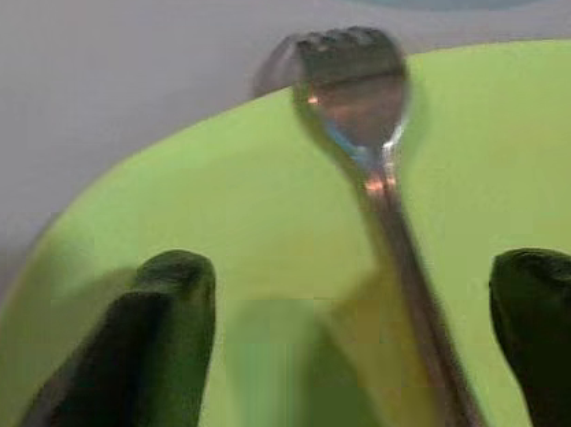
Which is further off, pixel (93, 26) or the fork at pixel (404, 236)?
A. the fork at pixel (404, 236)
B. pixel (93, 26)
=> B. pixel (93, 26)
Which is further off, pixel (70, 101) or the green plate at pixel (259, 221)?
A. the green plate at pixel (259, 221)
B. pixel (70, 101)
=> B. pixel (70, 101)
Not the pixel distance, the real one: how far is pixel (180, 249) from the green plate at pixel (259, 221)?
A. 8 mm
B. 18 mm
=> B. 18 mm
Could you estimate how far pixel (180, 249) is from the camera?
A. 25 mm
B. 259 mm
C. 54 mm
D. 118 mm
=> D. 118 mm
